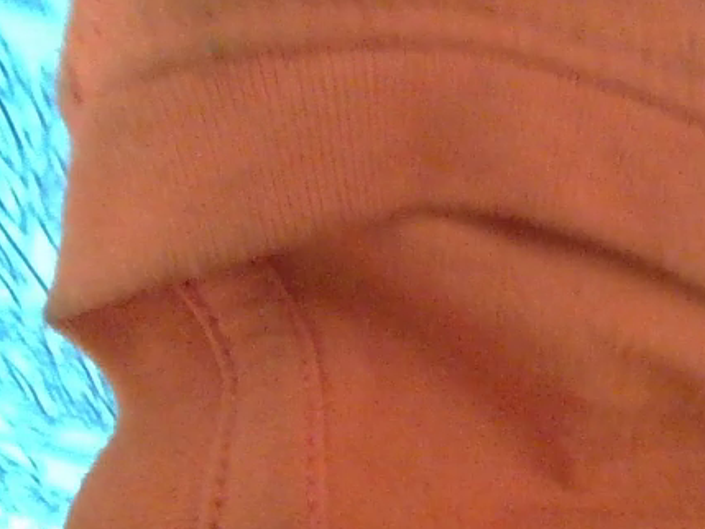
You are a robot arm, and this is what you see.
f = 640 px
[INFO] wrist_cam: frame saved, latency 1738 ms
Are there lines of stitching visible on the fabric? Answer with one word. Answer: Yes
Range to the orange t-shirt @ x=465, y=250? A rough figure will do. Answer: 7 cm.
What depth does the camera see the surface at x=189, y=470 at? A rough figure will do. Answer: 6 cm.
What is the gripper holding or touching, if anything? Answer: No gripper is visible
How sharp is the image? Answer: It is a bit soft and grainy, with fine details slightly blurred.
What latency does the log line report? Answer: 1738 ms
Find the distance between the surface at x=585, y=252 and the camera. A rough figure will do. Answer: 7 cm.
